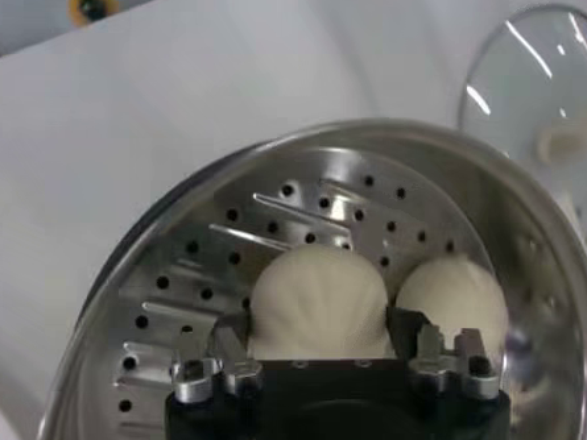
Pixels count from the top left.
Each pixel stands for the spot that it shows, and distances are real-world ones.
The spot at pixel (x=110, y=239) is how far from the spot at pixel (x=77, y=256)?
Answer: approximately 2.8 cm
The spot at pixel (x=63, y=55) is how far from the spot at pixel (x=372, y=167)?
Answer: approximately 26.0 cm
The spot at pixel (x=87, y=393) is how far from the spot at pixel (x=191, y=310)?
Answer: approximately 6.4 cm
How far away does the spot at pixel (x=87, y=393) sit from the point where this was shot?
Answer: approximately 21.9 cm
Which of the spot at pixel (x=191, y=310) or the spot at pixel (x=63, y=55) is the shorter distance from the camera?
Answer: the spot at pixel (x=191, y=310)
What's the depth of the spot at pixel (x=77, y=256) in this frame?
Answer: approximately 35.3 cm
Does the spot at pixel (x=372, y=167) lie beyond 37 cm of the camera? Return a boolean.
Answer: false
